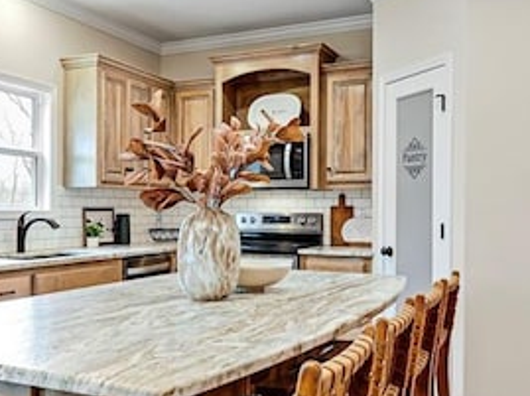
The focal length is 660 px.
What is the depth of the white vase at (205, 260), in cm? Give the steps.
Opposite edges: (208, 207), (208, 301)
Physical size: about 30.3 cm
Size in the image = 301 - 207 = 94 px
Distance = focal length * physical size / size in the image = 660 * 30.3 / 94 = 212.7 cm
